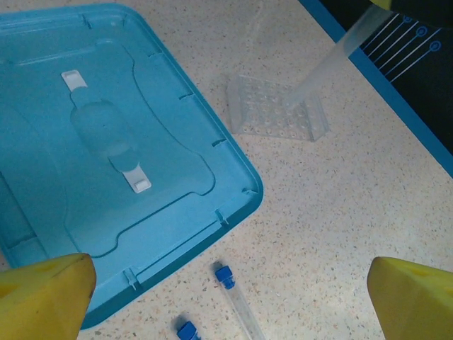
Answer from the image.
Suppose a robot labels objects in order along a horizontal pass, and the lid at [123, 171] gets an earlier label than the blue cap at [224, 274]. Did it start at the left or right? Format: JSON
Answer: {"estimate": "left"}
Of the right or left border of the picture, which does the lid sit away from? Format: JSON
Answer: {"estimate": "right"}
